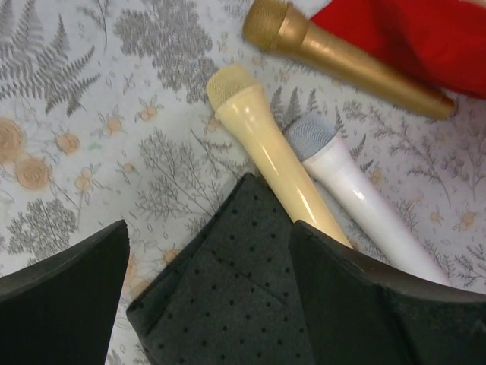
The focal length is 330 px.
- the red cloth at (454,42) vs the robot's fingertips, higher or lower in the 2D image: Higher.
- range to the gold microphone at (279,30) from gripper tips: 22.4 cm.
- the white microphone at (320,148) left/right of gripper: Right.
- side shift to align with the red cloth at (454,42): 21.4 cm right.
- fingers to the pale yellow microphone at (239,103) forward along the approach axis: 14.9 cm.
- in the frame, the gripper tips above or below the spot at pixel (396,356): Above.
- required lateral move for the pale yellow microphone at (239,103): Right.
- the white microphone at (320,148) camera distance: 28.4 cm.
